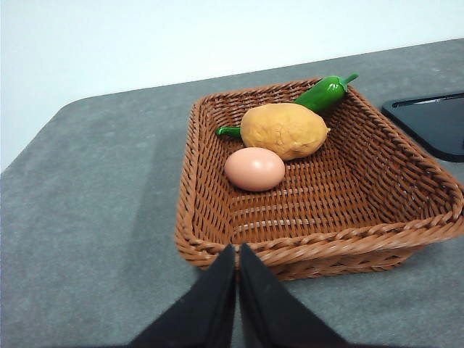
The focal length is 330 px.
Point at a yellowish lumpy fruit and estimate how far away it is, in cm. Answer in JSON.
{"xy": [283, 130], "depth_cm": 33.4}
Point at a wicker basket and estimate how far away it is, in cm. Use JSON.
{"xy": [312, 250], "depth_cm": 19.4}
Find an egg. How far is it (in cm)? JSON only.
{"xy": [254, 169], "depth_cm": 30.7}
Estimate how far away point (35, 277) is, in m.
0.283
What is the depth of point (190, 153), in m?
0.310
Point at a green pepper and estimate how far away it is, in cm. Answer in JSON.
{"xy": [319, 93], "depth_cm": 38.3}
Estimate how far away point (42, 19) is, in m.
0.604
